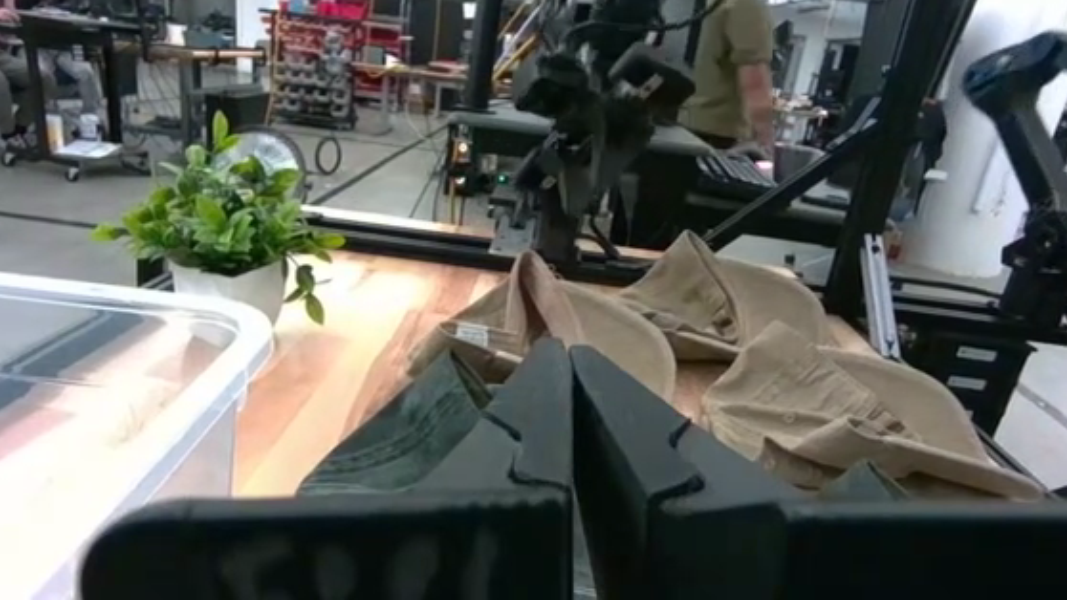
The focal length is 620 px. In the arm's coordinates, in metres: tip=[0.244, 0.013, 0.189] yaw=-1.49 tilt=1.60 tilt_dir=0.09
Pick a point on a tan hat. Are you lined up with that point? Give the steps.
Tan hat: pixel (811, 407)
Spot straight below the gripper: below the picture
Error right in the picture ≈ 0.237 m
Error up in the picture ≈ 0.320 m
Picture right, in the arm's axes = (cos(yaw), sin(yaw)) = (cos(-1.49), sin(-1.49)) = (0.081, -0.997)
Picture up, in the arm's axes = (-sin(yaw), cos(yaw)) = (0.997, 0.081)
Move = error right × picture right + error up × picture up = 0.237 × (0.081, -0.997) + 0.320 × (0.997, 0.081) = (0.338, -0.210) m
Target = tip + move = (0.244, 0.013) + (0.338, -0.210) = (0.582, -0.197) m
Length of the move = √(0.338² + (-0.210)²) = 0.398 m
Lined up (within 0.02 m)? 0.398 ≥ 0.02, so no
